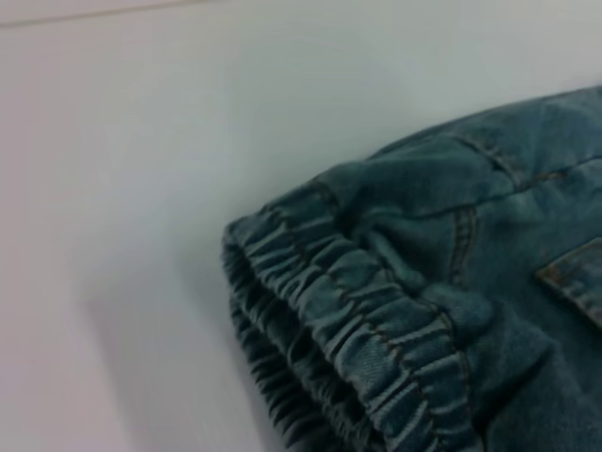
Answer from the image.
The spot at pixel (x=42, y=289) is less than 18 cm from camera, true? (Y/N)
N
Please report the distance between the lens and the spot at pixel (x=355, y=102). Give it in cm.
Approximately 30.7 cm
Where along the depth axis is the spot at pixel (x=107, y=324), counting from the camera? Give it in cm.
Approximately 22.0 cm
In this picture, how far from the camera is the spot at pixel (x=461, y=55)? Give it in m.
Approximately 0.345 m
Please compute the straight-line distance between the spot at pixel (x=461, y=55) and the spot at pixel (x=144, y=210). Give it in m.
Approximately 0.214 m
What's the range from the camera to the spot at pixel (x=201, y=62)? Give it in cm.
Approximately 30.3 cm
